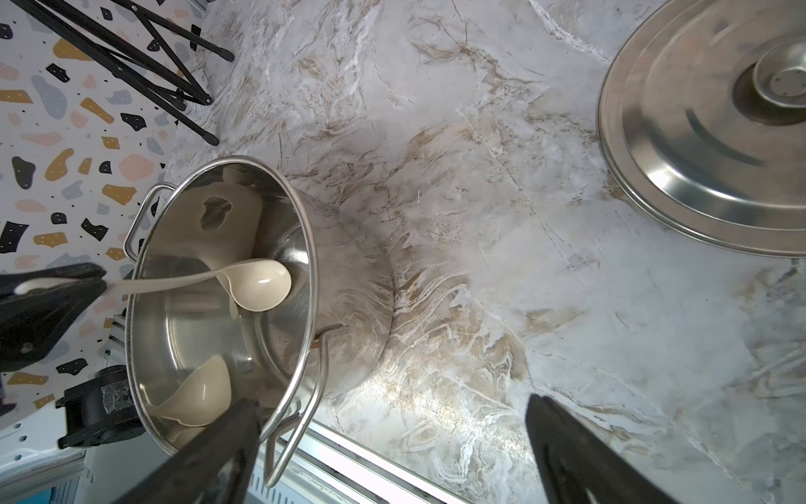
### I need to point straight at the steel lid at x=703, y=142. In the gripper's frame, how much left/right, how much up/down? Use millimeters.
right 275 mm, up 56 mm

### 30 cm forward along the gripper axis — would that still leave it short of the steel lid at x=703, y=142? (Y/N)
N

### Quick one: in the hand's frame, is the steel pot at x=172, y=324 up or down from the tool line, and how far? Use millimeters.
down 152 mm

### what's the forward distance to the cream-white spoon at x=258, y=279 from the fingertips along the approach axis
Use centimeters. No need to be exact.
approximately 29 cm

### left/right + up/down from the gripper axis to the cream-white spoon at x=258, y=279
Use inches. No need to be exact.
left 8 in, down 5 in

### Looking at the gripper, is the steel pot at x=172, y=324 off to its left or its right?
left

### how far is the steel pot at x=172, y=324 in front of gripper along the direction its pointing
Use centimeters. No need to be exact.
approximately 22 cm

